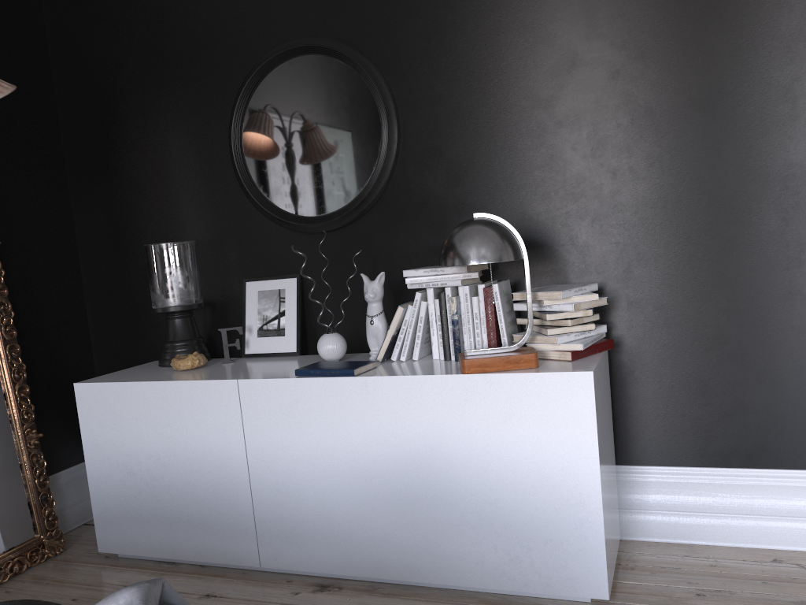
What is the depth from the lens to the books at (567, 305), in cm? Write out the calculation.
Opposite edges: (514, 308), (607, 303)
Actual span parallel to the image plane ≈ 38.0 cm
Span in pixels = √((607 − 514)² + (308 − 303)²) = 93 px
Focal length ≈ 700 px
Distance = focal length × actual span / span in pixels = 700 × 38.0 / 93 = 286.0 cm
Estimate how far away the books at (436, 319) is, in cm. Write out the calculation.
Opposite edges: (435, 287), (441, 360)
Actual span parallel to the image plane ≈ 32.2 cm
Span in pixels = √((441 − 435)² + (360 − 287)²) = 73 px
Distance = focal length × actual span / span in pixels = 700 × 32.2 / 73 = 308.8 cm
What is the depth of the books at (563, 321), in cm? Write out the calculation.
Opposite edges: (517, 324), (598, 319)
Actual span parallel to the image plane ≈ 33.3 cm
Span in pixels = √((598 − 517)² + (324 − 319)²) = 81 px
Distance = focal length × actual span / span in pixels = 700 × 33.3 / 81 = 287.8 cm
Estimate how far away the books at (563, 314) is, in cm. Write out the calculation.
Opposite edges: (533, 316), (593, 313)
Actual span parallel to the image plane ≈ 24.5 cm
Span in pixels = √((593 − 533)² + (316 − 313)²) = 60 px
Distance = focal length × actual span / span in pixels = 700 × 24.5 / 60 = 285.8 cm
